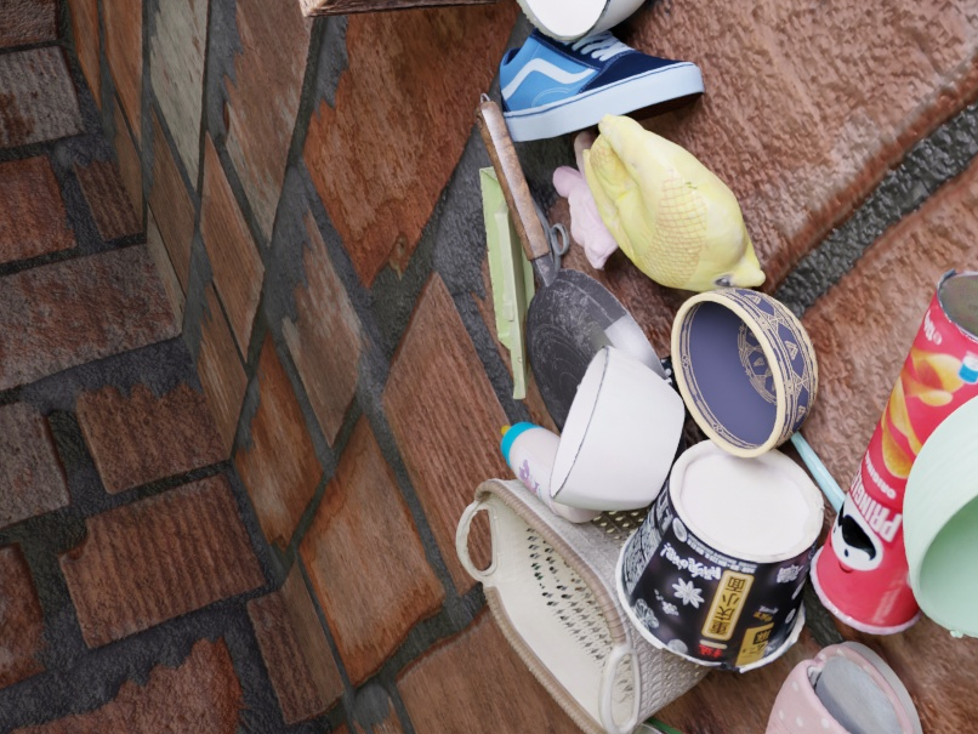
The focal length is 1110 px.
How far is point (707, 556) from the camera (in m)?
0.71
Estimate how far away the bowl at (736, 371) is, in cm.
74.6
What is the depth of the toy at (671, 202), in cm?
76.1
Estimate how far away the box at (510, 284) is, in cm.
103.9
